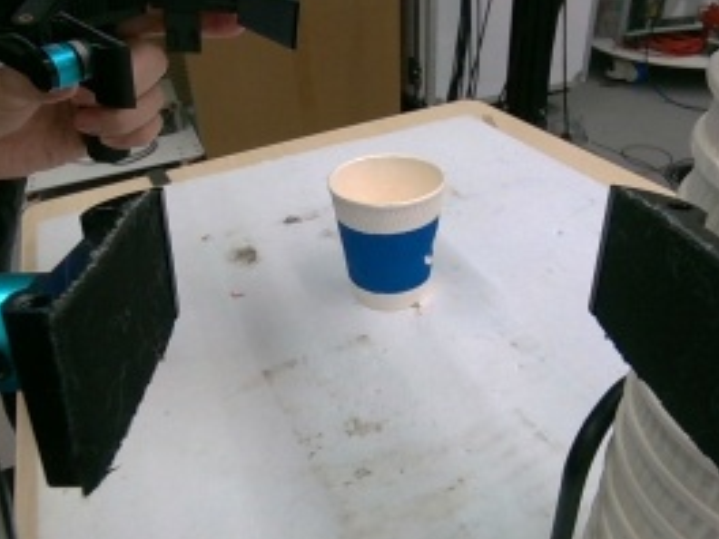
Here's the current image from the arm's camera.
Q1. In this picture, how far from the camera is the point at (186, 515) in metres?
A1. About 0.299 metres from the camera.

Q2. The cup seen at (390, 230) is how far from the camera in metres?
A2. It's about 0.384 metres away.

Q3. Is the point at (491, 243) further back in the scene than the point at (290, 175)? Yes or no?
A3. No.

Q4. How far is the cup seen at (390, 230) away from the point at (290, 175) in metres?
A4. That's roughly 0.266 metres.

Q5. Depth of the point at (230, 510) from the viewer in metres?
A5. Roughly 0.301 metres from the viewpoint.

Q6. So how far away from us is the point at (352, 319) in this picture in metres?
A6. Roughly 0.421 metres.

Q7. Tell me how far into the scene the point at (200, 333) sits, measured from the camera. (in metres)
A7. The camera is 0.417 metres from the point at (200, 333).

